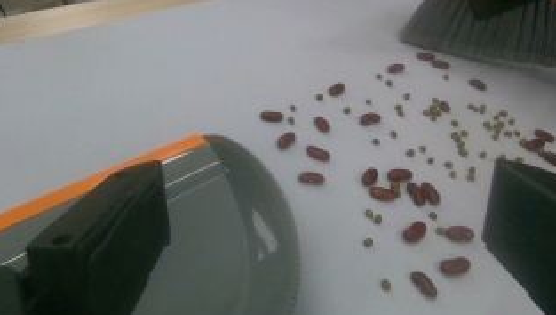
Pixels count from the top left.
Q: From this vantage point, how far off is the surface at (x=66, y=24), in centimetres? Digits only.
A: 38.1
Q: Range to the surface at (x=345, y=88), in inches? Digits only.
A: 12.0
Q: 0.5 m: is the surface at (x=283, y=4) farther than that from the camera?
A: no
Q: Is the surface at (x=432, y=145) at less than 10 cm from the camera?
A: no
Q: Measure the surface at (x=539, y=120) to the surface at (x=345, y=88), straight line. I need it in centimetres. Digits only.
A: 15.6
